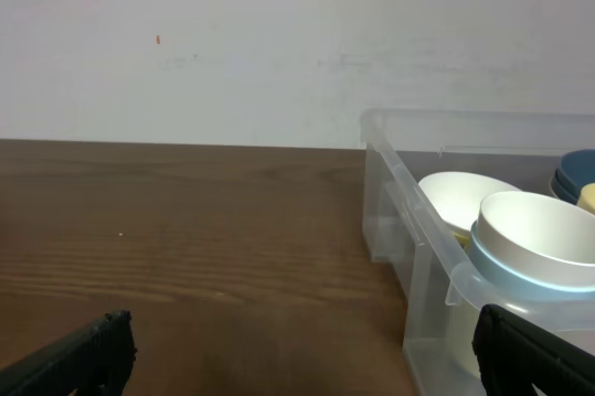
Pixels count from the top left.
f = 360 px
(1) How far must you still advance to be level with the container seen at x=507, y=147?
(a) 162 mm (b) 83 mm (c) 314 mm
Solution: c
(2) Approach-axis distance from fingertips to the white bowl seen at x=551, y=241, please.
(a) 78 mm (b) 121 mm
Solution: b
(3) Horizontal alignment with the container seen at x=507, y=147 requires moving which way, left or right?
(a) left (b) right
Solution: b
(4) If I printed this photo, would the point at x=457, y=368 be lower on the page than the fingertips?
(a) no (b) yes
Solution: b
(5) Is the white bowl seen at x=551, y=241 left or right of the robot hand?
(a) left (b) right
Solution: b
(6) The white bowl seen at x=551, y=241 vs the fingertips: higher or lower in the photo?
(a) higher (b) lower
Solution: a
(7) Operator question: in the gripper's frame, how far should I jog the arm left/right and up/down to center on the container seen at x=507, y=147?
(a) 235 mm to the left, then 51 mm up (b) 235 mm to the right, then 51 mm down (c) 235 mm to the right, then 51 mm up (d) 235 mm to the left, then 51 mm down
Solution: b
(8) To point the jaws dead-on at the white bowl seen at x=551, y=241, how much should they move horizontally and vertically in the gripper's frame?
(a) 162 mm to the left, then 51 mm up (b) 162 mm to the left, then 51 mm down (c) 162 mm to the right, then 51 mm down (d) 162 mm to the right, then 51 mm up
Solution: c
